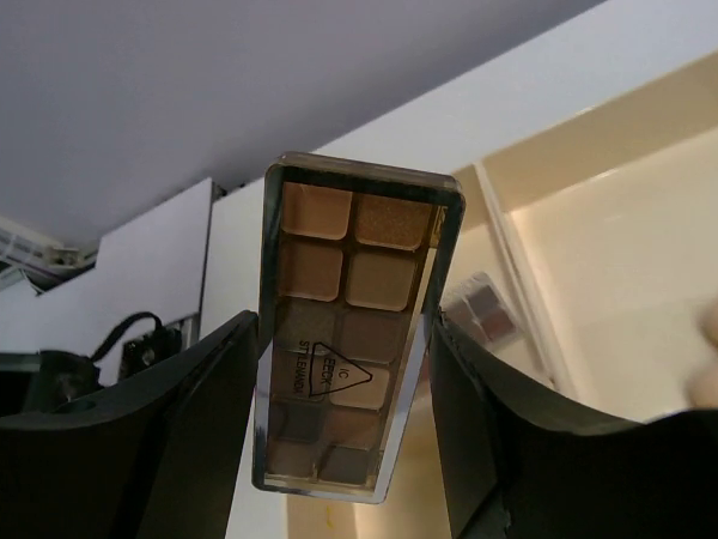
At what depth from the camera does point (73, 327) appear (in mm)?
622

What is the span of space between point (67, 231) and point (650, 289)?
71.3 centimetres

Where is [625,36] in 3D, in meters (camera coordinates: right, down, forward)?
(0.213, -0.186, 0.368)

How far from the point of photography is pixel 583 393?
27.7 centimetres

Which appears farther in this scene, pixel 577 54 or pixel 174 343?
pixel 174 343

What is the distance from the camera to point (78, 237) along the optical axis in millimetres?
683

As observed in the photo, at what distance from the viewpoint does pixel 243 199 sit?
55.1cm

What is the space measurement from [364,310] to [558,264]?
0.225 m

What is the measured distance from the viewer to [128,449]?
0.211ft

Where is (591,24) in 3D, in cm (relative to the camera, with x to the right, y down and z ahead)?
(19.7, -20.7, 39.1)

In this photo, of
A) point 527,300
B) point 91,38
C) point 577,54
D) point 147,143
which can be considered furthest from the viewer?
point 147,143

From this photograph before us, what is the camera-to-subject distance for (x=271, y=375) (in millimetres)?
148

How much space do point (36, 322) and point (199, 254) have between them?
33.5cm

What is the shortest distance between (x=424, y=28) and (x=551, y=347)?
1.085 ft

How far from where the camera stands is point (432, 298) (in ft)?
0.446

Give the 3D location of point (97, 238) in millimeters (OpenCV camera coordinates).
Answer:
(-382, -45, 686)

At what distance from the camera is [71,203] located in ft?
2.052

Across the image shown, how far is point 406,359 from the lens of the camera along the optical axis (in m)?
0.146

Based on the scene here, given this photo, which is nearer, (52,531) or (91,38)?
(52,531)

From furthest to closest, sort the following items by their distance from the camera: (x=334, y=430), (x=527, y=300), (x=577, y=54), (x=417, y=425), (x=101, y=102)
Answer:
(x=101, y=102) → (x=577, y=54) → (x=417, y=425) → (x=527, y=300) → (x=334, y=430)

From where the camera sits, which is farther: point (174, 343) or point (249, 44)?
point (174, 343)

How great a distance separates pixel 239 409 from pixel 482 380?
0.064 metres

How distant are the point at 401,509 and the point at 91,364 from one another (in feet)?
0.914
